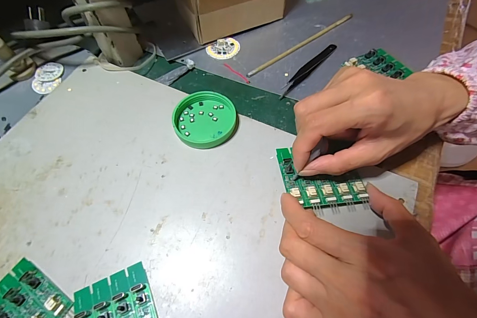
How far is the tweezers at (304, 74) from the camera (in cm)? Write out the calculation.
Opposite edges: (279, 98), (336, 45)
Real size across the line of sight ~ 9.5 cm
Apparent size = sqrt((336 - 279)**2 + (98 - 45)**2) = 78 px
Focal length ~ 250 px
Depth = focal length * real size / apparent size = 250 * 9.5 / 78 = 30.4 cm
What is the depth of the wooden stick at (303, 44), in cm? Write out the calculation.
Opposite edges: (246, 76), (352, 14)
Real size across the line of sight ~ 16.1 cm
Apparent size = sqrt((352 - 246)**2 + (76 - 14)**2) = 123 px
Depth = focal length * real size / apparent size = 250 * 16.1 / 123 = 32.7 cm
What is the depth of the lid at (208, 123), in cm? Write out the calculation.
Opposite edges: (171, 120), (237, 120)
Real size across the line of sight ~ 6.9 cm
Apparent size = 237 - 171 = 66 px
Depth = focal length * real size / apparent size = 250 * 6.9 / 66 = 26.1 cm
